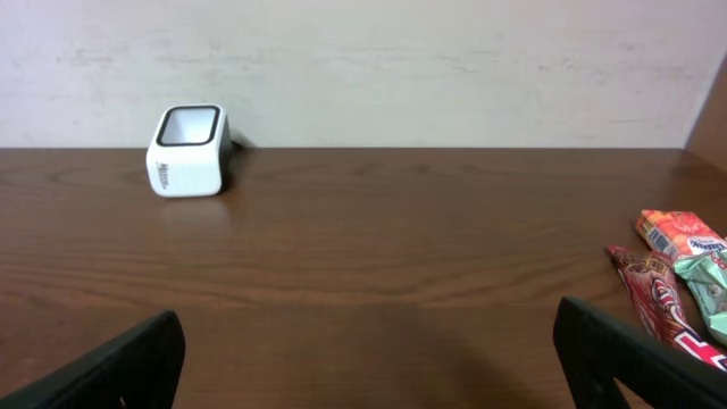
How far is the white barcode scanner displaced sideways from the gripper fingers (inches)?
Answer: 8.4 to the left
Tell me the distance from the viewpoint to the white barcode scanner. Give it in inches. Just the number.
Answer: 18.0
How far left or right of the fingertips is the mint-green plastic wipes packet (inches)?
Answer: 12.0 to the right
